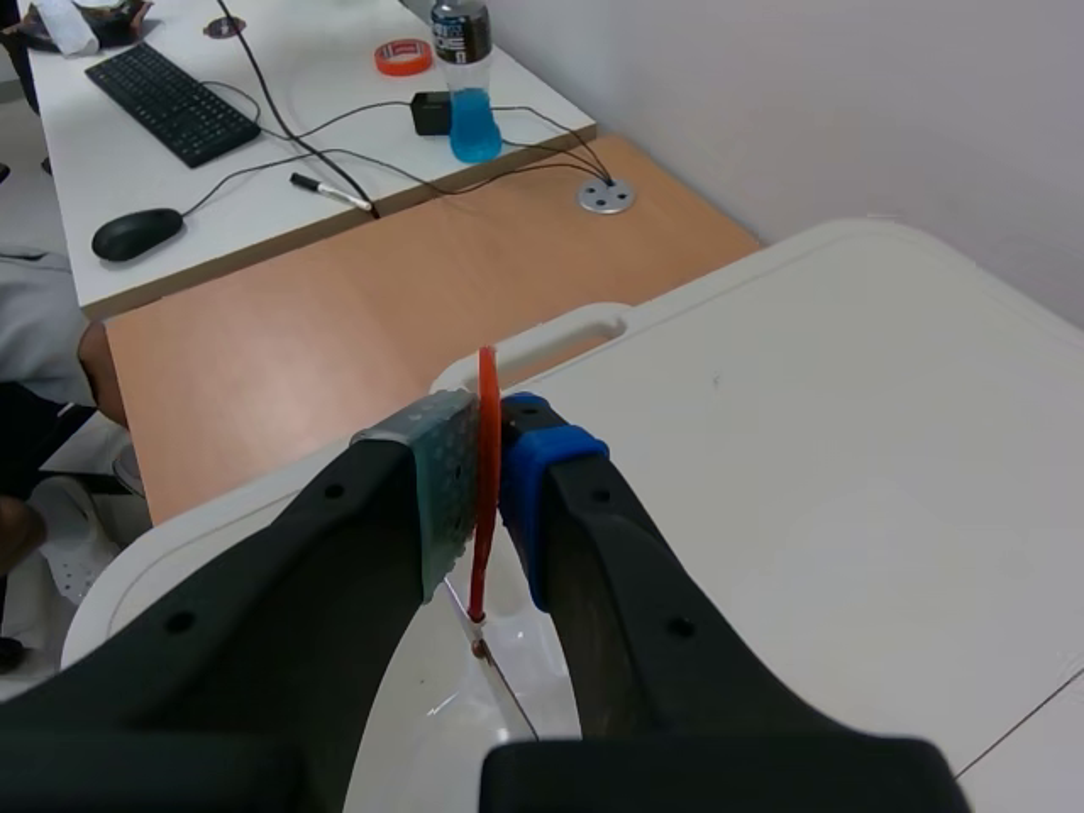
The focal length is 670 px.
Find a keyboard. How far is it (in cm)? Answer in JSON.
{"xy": [182, 114], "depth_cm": 98.0}
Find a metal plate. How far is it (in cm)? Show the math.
Position in the image: (600, 199)
Opposite edges: (578, 197), (634, 197)
Size in the image = 634 - 578 = 56 px
Real size ≈ 7.1 cm
Distance from the camera = focal length · real size / size in the image = 670 · 7.1 / 56 = 84.9 cm
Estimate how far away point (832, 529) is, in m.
0.315
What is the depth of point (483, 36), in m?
0.777
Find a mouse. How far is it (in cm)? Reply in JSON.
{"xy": [129, 236], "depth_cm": 78.7}
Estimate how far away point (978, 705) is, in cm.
26.4
